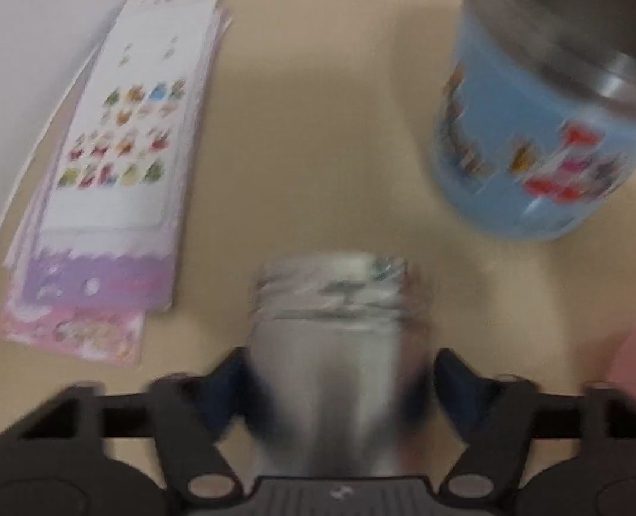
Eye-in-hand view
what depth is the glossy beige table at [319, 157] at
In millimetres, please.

207mm

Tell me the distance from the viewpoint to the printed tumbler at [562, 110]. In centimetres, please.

9.6cm

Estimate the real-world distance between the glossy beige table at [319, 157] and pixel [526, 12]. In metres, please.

0.131m

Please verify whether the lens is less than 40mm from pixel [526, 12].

no

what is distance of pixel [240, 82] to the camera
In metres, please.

0.228m

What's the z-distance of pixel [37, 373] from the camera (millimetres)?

181mm

